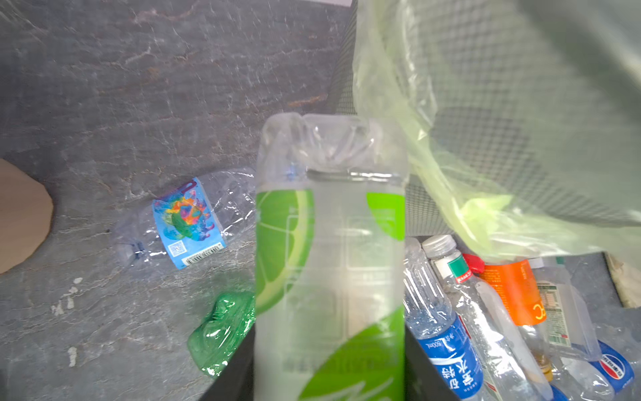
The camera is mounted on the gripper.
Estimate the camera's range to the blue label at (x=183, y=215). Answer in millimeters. roughly 226 millimeters
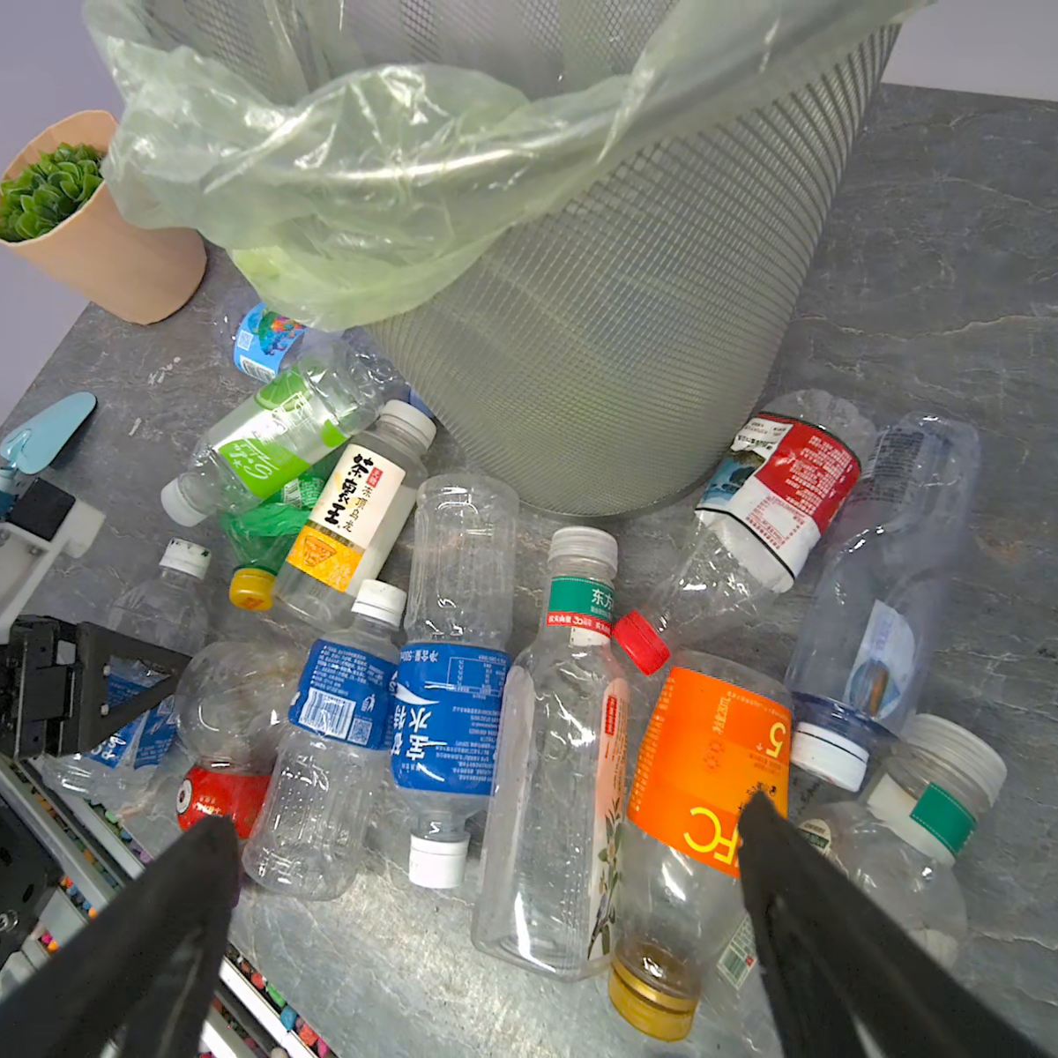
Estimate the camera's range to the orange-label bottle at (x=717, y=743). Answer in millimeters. roughly 280 millimeters
